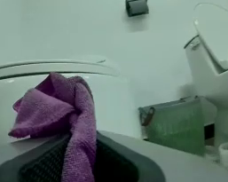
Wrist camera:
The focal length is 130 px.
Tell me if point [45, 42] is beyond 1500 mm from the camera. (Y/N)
N
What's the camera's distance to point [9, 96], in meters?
0.157 m
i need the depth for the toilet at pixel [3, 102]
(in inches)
6.1 in
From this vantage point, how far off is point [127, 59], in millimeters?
975 mm
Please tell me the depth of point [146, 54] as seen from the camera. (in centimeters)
96.9 cm
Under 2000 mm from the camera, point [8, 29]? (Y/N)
Y
